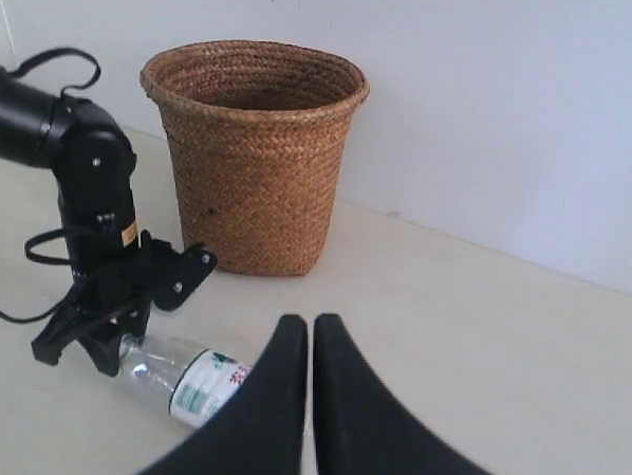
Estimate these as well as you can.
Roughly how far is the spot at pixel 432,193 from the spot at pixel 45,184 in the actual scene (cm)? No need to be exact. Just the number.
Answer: 59
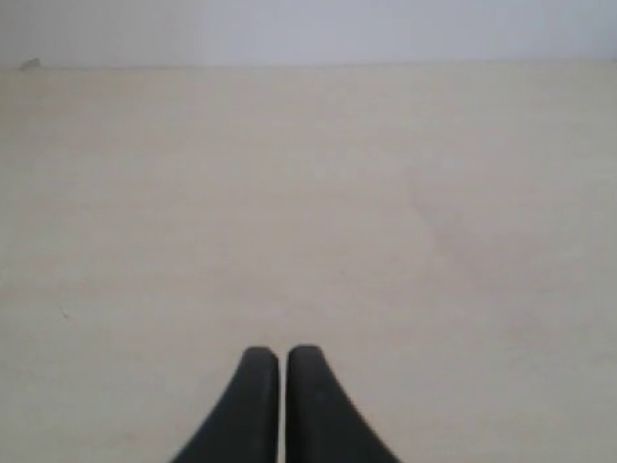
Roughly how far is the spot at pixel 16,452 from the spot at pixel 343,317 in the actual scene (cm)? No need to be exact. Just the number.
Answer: 17
